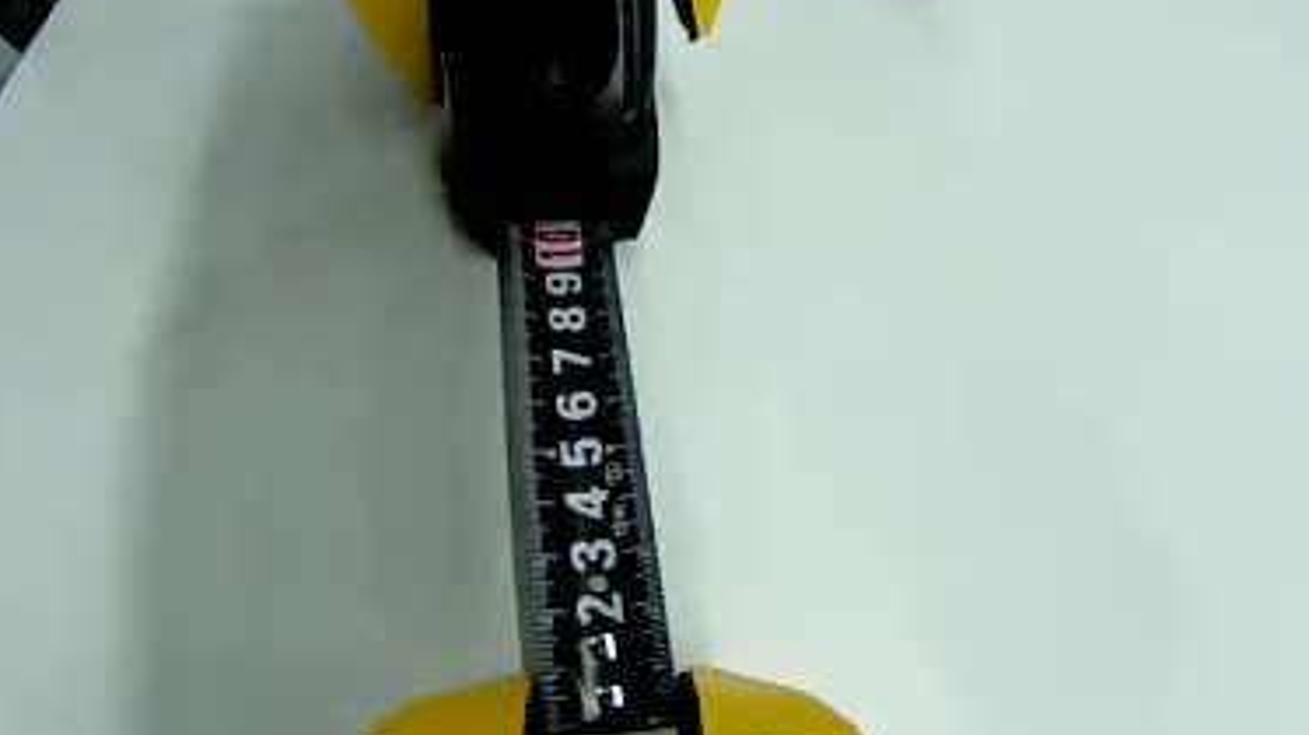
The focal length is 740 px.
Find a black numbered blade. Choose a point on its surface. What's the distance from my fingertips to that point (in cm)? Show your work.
Where the fingertips would meet: at (642, 670), depth ≈ 12.5 cm
Black numbered blade: at (589, 593), depth ≈ 12.0 cm
Ahead = object depth - fingertip depth = 12.0 - 12.5 = -0.5 cm
Right of the fingertips ≈ -0.9 cm
Down from the fingertips ≈ -1.7 cm
Distance = sqrt(ahead^2 + right^2 + down^2) = sqrt((-0.5)^2 + (-0.9)^2 + (-1.7)^2) = 2.0 cm
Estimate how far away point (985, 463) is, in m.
0.148
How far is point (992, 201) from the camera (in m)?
0.186
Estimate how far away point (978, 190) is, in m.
0.188
